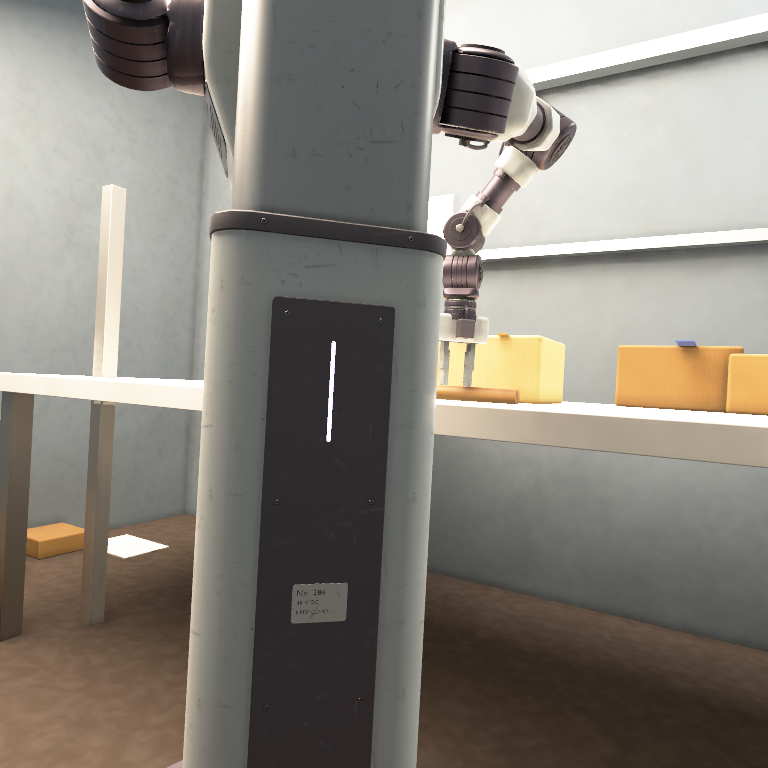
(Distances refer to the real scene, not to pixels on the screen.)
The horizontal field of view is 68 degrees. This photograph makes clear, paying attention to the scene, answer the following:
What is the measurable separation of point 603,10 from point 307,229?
2258 mm

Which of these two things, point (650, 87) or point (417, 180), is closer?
point (417, 180)

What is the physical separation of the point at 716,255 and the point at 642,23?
2.934ft

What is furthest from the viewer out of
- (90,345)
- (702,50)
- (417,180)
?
(90,345)

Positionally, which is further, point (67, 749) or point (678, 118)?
point (678, 118)

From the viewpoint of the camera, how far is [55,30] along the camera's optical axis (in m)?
2.474

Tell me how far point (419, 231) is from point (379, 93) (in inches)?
5.01

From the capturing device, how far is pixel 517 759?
1.223m

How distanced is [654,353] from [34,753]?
5.399 ft

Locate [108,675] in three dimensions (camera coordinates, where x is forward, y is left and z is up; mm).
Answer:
(1472, 709, -750)

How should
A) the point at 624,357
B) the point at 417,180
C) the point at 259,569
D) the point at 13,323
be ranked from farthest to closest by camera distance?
the point at 13,323
the point at 624,357
the point at 417,180
the point at 259,569

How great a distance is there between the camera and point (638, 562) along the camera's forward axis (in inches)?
79.33

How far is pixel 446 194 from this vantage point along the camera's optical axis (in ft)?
7.978

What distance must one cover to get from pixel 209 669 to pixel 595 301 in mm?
1965

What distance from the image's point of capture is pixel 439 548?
240.5 cm

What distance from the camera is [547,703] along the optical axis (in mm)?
1449

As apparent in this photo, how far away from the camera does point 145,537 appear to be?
2708 mm

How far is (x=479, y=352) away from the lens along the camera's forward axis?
1.310m

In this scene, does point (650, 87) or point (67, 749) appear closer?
point (67, 749)

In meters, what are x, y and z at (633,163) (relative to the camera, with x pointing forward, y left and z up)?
(2.058, -0.897, 0.793)

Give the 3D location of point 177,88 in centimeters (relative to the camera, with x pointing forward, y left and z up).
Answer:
(68.2, 24.6, 35.2)

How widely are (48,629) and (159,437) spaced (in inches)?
55.32

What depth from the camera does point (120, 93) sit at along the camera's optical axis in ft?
9.015
